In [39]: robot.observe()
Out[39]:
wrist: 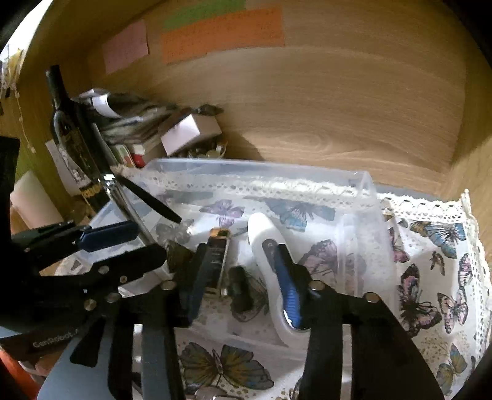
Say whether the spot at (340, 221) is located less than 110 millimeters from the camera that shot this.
No

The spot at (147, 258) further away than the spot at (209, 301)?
No

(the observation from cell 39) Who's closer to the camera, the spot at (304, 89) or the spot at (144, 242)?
spot at (144, 242)

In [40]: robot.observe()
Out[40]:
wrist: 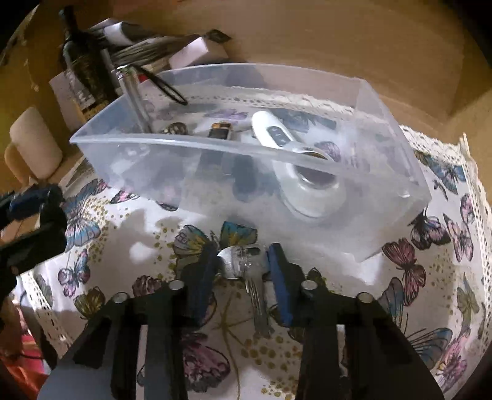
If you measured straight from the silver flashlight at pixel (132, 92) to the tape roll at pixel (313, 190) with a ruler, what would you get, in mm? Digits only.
179

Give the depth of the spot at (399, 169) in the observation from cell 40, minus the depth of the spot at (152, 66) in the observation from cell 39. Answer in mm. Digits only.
-182

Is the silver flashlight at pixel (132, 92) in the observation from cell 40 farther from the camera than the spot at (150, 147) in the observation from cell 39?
No

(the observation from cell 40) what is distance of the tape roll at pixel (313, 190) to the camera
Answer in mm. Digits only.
79

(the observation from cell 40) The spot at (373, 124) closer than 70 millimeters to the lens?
No

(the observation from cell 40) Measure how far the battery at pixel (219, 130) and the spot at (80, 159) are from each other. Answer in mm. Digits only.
252

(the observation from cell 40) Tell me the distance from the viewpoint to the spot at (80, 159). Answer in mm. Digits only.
230

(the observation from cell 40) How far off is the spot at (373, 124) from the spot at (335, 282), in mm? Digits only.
126

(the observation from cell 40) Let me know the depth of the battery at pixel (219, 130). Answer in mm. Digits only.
188

